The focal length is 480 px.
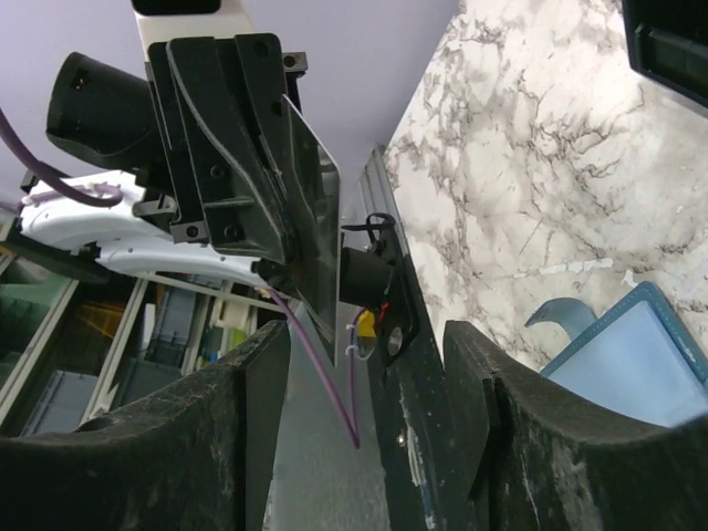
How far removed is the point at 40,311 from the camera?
2.383 meters

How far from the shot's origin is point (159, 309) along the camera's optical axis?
2.579 m

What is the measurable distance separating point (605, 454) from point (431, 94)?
61.6 centimetres

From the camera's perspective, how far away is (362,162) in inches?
30.71

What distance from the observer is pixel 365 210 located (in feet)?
2.419

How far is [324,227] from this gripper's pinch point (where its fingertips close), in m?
0.035

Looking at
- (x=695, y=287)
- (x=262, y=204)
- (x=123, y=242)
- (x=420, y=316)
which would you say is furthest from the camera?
(x=123, y=242)

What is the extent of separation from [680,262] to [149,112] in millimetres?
288

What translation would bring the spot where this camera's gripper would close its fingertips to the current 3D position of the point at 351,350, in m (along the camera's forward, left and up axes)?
(0.471, 0.007, -0.090)

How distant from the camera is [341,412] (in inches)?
23.10

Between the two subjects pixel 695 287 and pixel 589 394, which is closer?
pixel 695 287

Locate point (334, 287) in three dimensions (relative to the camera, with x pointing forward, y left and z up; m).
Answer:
(0.155, 0.006, -0.007)

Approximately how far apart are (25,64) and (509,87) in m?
0.617

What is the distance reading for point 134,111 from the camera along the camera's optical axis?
264 millimetres

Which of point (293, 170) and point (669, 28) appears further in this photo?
point (669, 28)

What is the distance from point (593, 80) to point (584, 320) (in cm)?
17.4

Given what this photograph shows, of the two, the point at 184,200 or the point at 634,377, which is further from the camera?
the point at 184,200

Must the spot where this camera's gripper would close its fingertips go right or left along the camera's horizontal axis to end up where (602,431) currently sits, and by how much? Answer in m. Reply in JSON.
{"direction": "right", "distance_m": 0.028}

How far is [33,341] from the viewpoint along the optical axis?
2.209 m

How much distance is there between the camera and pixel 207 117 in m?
0.216

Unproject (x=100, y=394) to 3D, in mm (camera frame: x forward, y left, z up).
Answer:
(2100, 1072, -547)

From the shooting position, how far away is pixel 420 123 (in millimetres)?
613

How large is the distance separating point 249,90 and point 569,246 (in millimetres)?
216

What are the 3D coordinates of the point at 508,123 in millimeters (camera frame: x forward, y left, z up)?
(415, -137, 126)

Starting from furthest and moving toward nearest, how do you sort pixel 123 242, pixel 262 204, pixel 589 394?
1. pixel 123 242
2. pixel 589 394
3. pixel 262 204

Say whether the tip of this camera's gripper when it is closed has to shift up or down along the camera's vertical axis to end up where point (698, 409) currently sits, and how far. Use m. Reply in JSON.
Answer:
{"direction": "down", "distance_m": 0.043}

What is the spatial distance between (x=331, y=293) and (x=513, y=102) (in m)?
0.335
